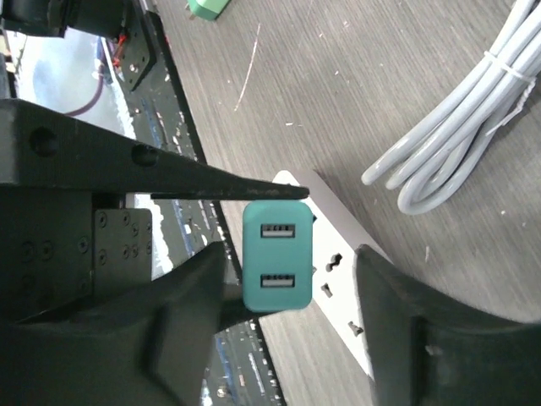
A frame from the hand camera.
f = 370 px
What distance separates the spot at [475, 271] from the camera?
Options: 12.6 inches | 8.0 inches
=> 8.0 inches
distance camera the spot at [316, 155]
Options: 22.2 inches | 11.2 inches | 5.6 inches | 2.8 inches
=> 11.2 inches
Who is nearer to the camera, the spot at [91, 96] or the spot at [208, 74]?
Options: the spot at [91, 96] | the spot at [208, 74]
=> the spot at [208, 74]
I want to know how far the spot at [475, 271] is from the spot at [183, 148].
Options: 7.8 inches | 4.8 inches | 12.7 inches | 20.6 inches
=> 12.7 inches
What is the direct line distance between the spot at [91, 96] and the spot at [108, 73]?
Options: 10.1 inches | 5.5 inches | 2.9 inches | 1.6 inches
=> 2.9 inches
